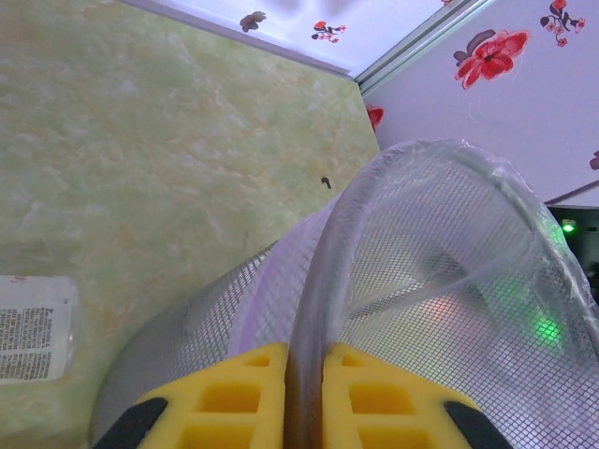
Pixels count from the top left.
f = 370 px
[request] How far do I need to slide sideways to line up with the white-labelled bottle?
[reply] The left-right offset of the white-labelled bottle with respect to the end effector is 0.164m left.
[request] Determine if the end effector, advanced 0.14m along its pointing direction, would still be short of the white-labelled bottle. Write 1 for yes and 0 for no.
[reply] 0
